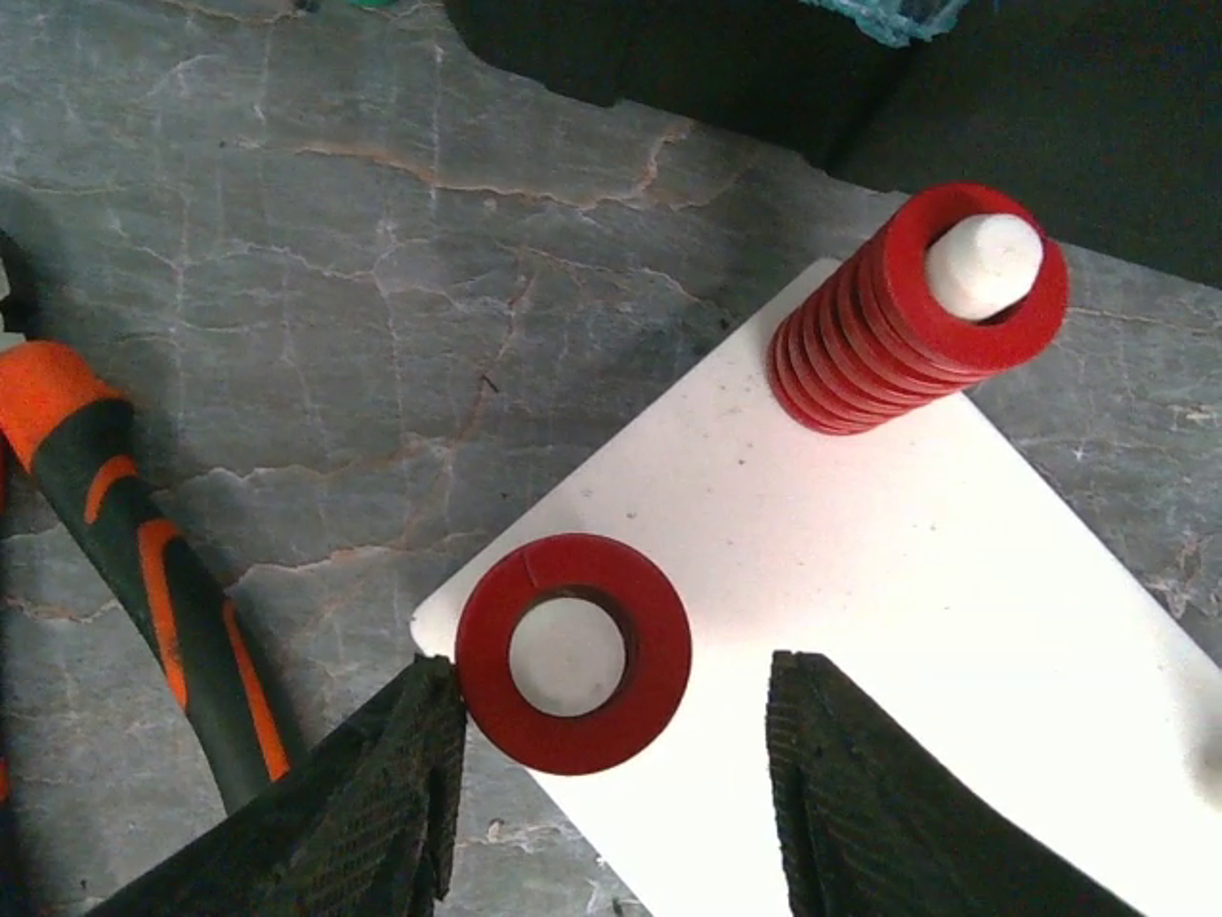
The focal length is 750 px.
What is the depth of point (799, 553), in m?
0.15
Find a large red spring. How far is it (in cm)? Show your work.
Location: (871, 348)
Edges: (853, 256), (975, 383)
Size in the image = sqrt((975 - 853)**2 + (383 - 256)**2) = 176 px
Actual size ~ 2.6 cm
Distance from the camera = focal length * actual size / size in the image = 750 * 2.6 / 176 = 11.1 cm
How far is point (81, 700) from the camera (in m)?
0.14
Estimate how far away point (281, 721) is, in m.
0.14
